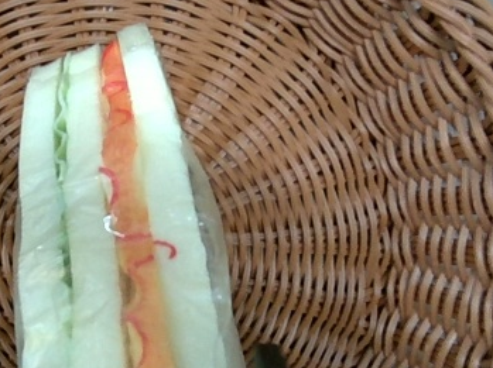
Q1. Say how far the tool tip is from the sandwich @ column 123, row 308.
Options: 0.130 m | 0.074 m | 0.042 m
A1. 0.042 m

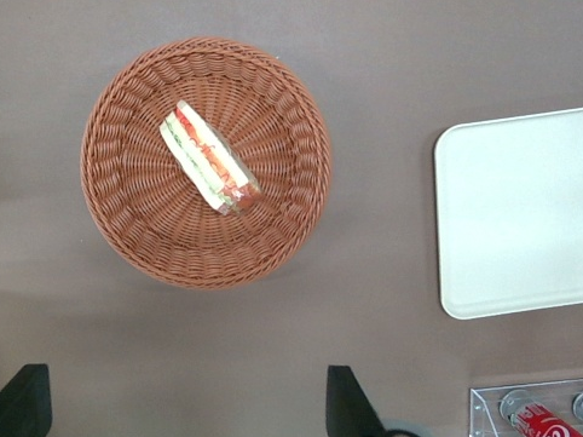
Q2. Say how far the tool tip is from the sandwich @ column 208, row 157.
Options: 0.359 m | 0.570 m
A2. 0.359 m

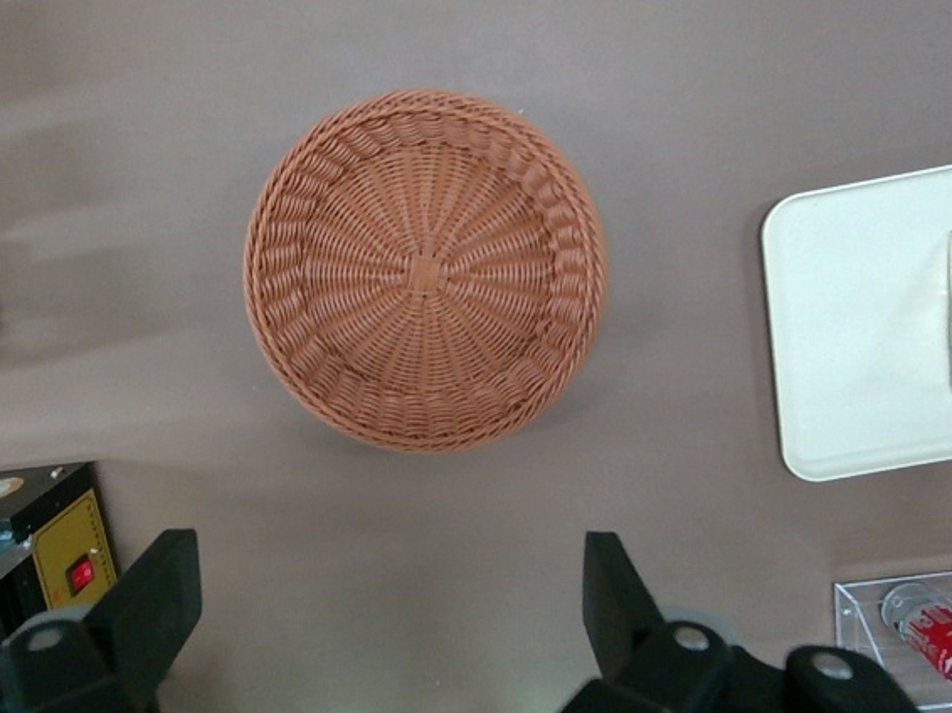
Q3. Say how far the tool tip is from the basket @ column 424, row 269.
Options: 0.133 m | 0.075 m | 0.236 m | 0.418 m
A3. 0.418 m

